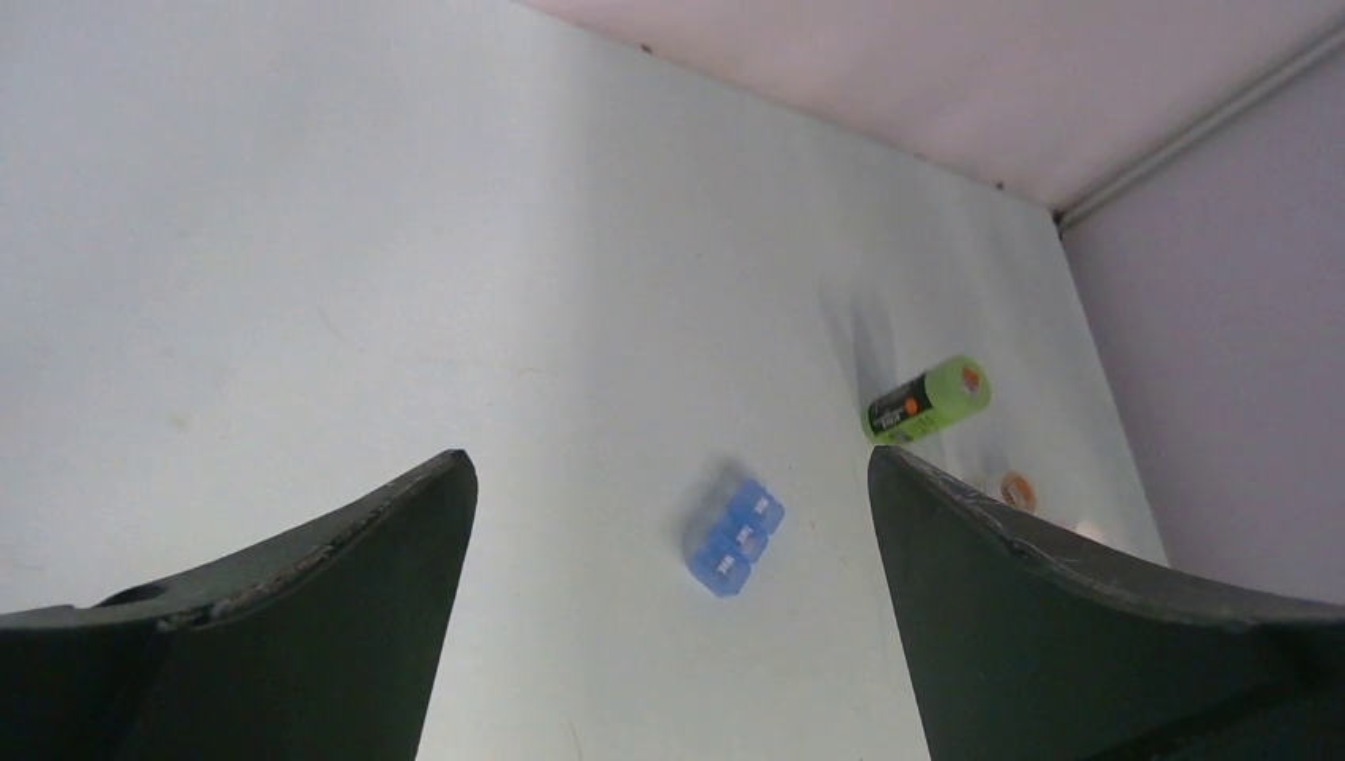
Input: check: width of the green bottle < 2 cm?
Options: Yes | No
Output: No
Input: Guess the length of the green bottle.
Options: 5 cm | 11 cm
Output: 11 cm
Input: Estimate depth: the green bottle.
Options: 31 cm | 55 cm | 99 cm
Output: 55 cm
